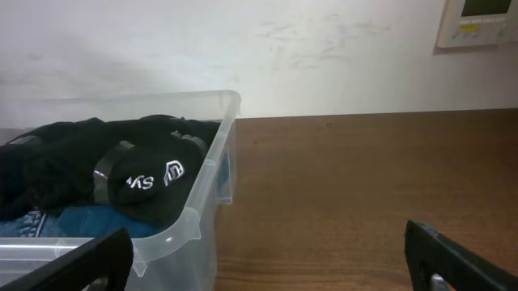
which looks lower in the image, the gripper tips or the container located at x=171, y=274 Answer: the container located at x=171, y=274
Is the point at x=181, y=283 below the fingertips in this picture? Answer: yes
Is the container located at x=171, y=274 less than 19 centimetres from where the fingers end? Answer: yes
